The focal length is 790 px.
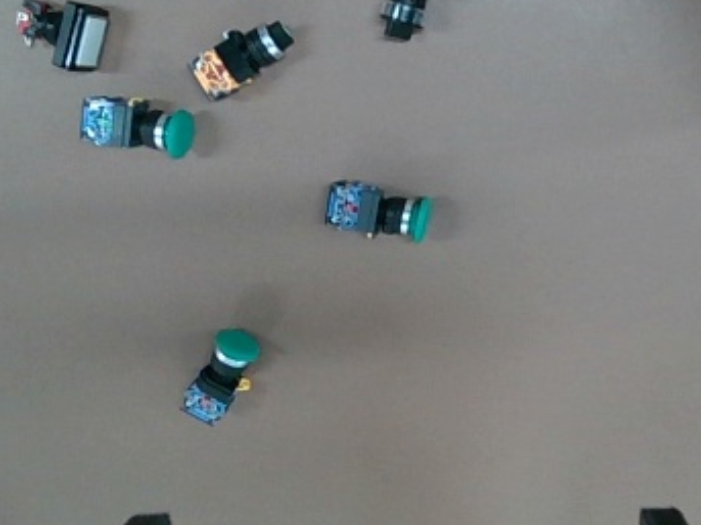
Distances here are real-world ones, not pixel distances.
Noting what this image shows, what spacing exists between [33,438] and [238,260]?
0.840ft

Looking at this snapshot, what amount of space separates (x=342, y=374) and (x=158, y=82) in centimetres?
28.2

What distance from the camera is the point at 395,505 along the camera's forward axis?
28.12 inches

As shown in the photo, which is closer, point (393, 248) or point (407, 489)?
point (393, 248)

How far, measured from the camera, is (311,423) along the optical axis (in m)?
0.706

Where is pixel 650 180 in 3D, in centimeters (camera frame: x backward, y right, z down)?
(-60.5, 23.9, -6.5)

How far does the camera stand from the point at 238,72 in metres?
0.608

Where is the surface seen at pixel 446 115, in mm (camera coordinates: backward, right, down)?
(-617, 76, -116)

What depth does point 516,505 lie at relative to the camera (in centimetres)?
69.6

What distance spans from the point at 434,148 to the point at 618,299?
0.197 metres

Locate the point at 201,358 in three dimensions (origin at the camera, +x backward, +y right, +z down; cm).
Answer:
(-70.5, -12.5, 8.2)

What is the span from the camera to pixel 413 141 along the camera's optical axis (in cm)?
62.7

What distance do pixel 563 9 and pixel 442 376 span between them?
1.040 ft

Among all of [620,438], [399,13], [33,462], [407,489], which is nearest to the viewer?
[399,13]

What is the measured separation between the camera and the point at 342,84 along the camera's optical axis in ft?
2.048

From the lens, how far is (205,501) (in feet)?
2.434

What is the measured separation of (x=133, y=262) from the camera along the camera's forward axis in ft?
2.268

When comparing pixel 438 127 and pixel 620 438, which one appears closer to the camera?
pixel 438 127

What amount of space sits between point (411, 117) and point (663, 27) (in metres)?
0.206

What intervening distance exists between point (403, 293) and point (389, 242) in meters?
0.045

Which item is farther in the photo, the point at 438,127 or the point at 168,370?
the point at 168,370

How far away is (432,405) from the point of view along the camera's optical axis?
2.244 feet

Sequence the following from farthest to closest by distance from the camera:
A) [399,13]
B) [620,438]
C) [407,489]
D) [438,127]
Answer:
[407,489], [620,438], [438,127], [399,13]
